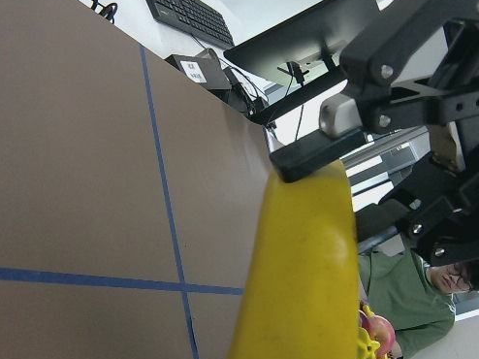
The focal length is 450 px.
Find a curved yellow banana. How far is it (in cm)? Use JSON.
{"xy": [292, 355], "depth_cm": 18.3}
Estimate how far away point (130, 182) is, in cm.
55.3
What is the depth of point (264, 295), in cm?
19.9
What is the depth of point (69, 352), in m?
0.385
